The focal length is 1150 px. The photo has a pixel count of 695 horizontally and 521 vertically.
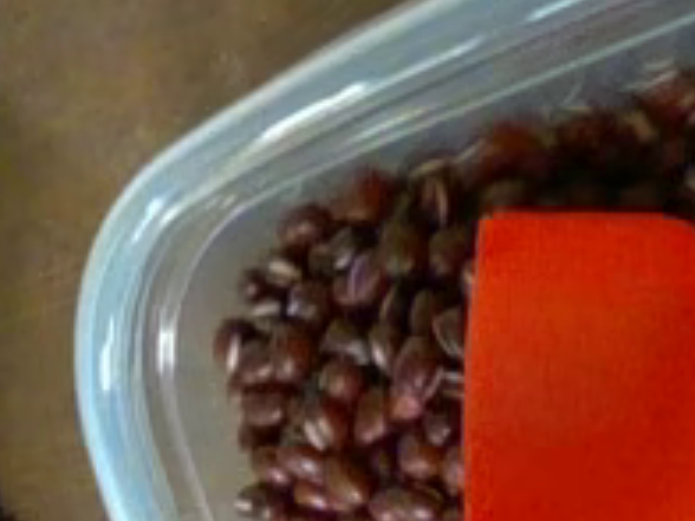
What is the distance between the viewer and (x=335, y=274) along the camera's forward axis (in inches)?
6.21

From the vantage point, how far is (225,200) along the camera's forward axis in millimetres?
147

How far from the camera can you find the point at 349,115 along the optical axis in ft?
0.433

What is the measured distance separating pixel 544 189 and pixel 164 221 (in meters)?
0.048

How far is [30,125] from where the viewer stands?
28.1 cm

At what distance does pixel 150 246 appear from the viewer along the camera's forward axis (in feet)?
0.505

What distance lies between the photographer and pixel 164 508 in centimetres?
16.5

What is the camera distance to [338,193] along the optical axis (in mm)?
153

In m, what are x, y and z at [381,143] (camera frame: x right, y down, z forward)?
(0.005, -0.014, 0.141)

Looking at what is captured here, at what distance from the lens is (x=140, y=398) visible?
0.538 feet

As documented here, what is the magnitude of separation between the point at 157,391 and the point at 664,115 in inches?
3.15

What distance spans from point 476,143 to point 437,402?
0.034 m

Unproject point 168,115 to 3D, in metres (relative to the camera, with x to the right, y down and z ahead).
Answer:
(-0.036, -0.030, 0.253)
